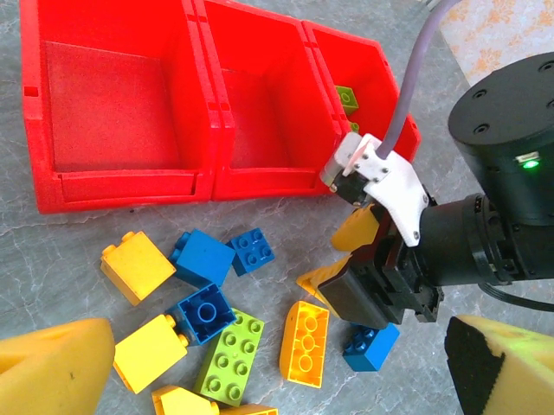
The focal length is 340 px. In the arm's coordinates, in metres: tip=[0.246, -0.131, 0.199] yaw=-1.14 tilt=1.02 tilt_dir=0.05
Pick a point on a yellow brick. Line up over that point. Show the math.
Yellow brick: pixel (154, 347)
Spot straight below the gripper: (154, 358)
Gap right in the picture ~ -0.002 m
Gap up in the picture ~ 0.006 m
Picture right, in the arm's axes = (cos(yaw), sin(yaw)) = (cos(-1.14), sin(-1.14)) = (0.418, -0.909)
Picture up, in the arm's axes = (-sin(yaw), cos(yaw)) = (0.909, 0.418)
Move = gap right * picture right + gap up * picture up = -0.002 * (0.418, -0.909) + 0.006 * (0.909, 0.418) = (0.005, 0.004) m
Goal = tip + move = (0.246, -0.131) + (0.005, 0.004) = (0.251, -0.127) m
Distance to move = sqrt(0.005**2 + 0.004**2) = 0.006 m
Already lined up (within 0.02 m)? 0.006 < 0.02, so yes
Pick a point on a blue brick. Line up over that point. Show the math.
Blue brick: pixel (253, 250)
Spot straight below the gripper: (154, 358)
Gap right in the picture ~ 0.073 m
Gap up in the picture ~ 0.089 m
Picture right, in the arm's axes = (cos(yaw), sin(yaw)) = (cos(-1.14), sin(-1.14)) = (0.418, -0.909)
Picture up, in the arm's axes = (-sin(yaw), cos(yaw)) = (0.909, 0.418)
Move = gap right * picture right + gap up * picture up = 0.073 * (0.418, -0.909) + 0.089 * (0.909, 0.418) = (0.111, -0.029) m
Goal = tip + move = (0.246, -0.131) + (0.111, -0.029) = (0.357, -0.160) m
Distance to move = sqrt(0.111**2 + (-0.029)**2) = 0.115 m
Already lined up (within 0.02 m)? 0.115 >= 0.02, so no
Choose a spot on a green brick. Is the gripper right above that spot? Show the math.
Green brick: pixel (223, 373)
Spot straight below the gripper: (154, 358)
Gap right in the picture ~ 0.053 m
Gap up in the picture ~ -0.009 m
Picture right, in the arm's axes = (cos(yaw), sin(yaw)) = (cos(-1.14), sin(-1.14)) = (0.418, -0.909)
Picture up, in the arm's axes = (-sin(yaw), cos(yaw)) = (0.909, 0.418)
Move = gap right * picture right + gap up * picture up = 0.053 * (0.418, -0.909) + (-0.009) * (0.909, 0.418) = (0.014, -0.052) m
Goal = tip + move = (0.246, -0.131) + (0.014, -0.052) = (0.260, -0.183) m
Distance to move = sqrt(0.014**2 + (-0.052)**2) = 0.054 m
Lined up (within 0.02 m)? 0.054 >= 0.02, so no
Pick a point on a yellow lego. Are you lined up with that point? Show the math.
Yellow lego: pixel (135, 265)
Spot straight below the gripper: (154, 358)
Gap right in the picture ~ -0.022 m
Gap up in the picture ~ 0.058 m
Picture right, in the arm's axes = (cos(yaw), sin(yaw)) = (cos(-1.14), sin(-1.14)) = (0.418, -0.909)
Picture up, in the arm's axes = (-sin(yaw), cos(yaw)) = (0.909, 0.418)
Move = gap right * picture right + gap up * picture up = -0.022 * (0.418, -0.909) + 0.058 * (0.909, 0.418) = (0.044, 0.044) m
Goal = tip + move = (0.246, -0.131) + (0.044, 0.044) = (0.290, -0.087) m
Distance to move = sqrt(0.044**2 + 0.044**2) = 0.062 m
Lined up (within 0.02 m)? 0.062 >= 0.02, so no
